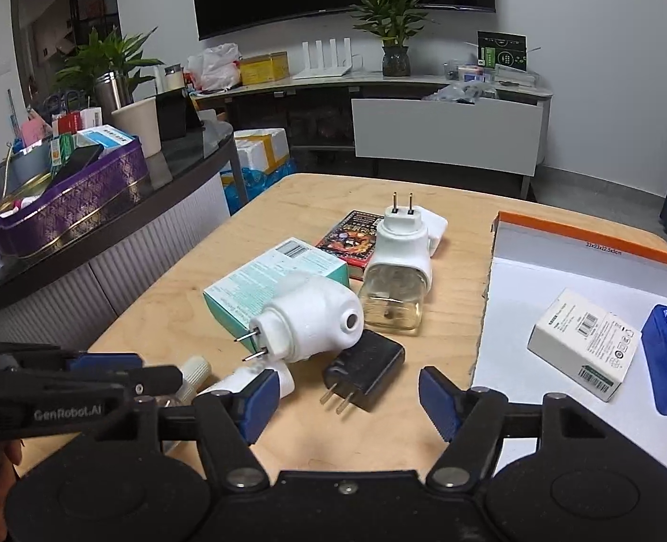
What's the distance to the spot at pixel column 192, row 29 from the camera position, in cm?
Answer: approx. 149.5 centimetres
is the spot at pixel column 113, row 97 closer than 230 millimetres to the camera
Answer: nope
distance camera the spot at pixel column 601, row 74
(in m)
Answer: approx. 0.962 metres
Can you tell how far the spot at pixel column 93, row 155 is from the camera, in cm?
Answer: approx. 37.9 centimetres
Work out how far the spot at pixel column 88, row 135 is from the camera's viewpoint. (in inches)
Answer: approx. 16.6 inches
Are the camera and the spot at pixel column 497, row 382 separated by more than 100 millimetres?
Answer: yep
